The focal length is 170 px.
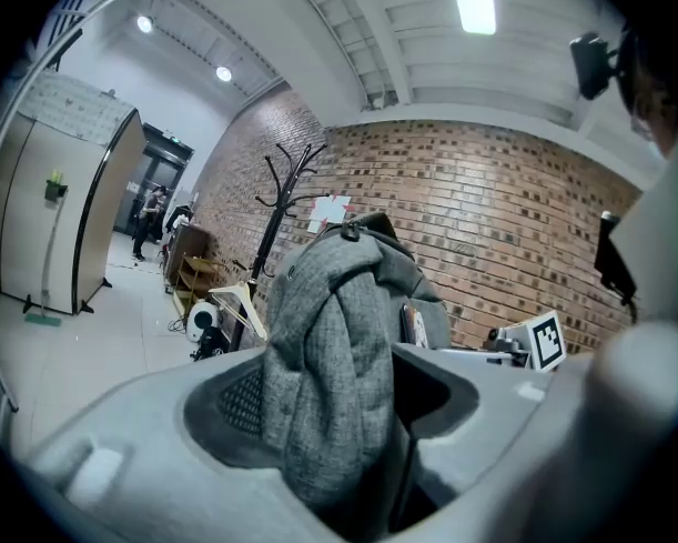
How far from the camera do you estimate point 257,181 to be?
178.7cm

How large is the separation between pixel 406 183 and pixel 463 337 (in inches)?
36.44

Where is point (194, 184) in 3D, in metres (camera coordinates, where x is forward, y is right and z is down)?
(3.522, -4.074, -2.438)

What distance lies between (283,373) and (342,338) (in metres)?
0.03

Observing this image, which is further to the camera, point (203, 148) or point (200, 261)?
point (203, 148)

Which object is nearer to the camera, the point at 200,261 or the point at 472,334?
the point at 472,334

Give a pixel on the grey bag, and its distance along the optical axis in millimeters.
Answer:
(330, 352), 69 millimeters

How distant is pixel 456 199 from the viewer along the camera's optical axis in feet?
2.59

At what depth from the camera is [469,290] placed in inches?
27.72

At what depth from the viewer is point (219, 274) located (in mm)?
1811

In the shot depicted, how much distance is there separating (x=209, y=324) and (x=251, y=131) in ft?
11.26

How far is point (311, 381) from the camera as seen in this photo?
0.07 meters

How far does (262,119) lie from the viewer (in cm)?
236.2

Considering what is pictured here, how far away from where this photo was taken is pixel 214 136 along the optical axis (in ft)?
10.98

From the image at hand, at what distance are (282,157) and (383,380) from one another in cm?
219.5

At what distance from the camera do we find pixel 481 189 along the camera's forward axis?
0.73m

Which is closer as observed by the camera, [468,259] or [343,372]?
[343,372]

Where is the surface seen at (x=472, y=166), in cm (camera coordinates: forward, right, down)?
(75.7, 81.2, -63.9)
